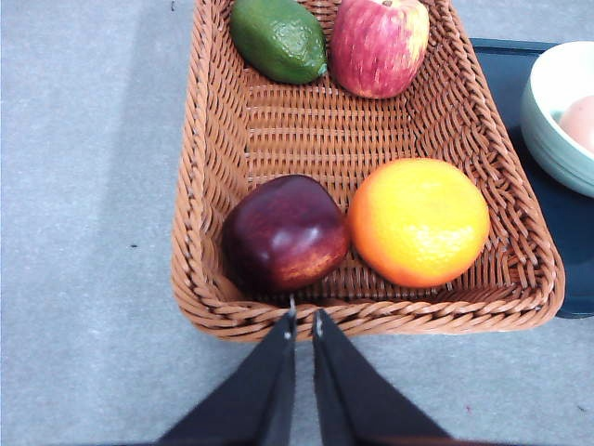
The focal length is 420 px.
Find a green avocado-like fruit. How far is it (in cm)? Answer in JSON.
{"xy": [277, 39], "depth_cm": 30.0}
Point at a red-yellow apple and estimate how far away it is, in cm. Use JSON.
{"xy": [380, 47], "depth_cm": 28.9}
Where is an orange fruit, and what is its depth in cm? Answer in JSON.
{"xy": [418, 222], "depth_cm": 21.5}
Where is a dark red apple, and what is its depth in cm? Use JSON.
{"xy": [283, 233], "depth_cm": 20.5}
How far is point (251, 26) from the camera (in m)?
0.303
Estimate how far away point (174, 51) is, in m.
0.362
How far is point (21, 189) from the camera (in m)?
0.279
